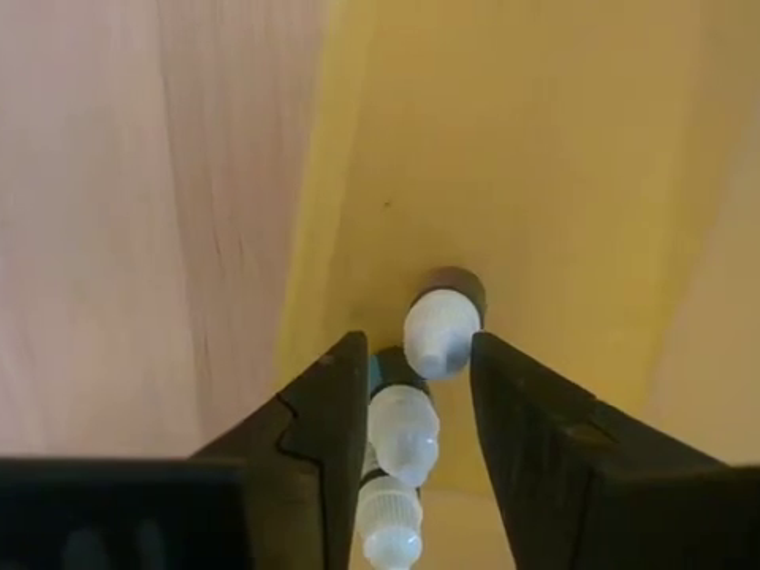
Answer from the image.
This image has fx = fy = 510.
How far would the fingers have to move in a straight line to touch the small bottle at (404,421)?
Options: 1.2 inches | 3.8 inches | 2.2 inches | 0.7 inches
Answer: 0.7 inches
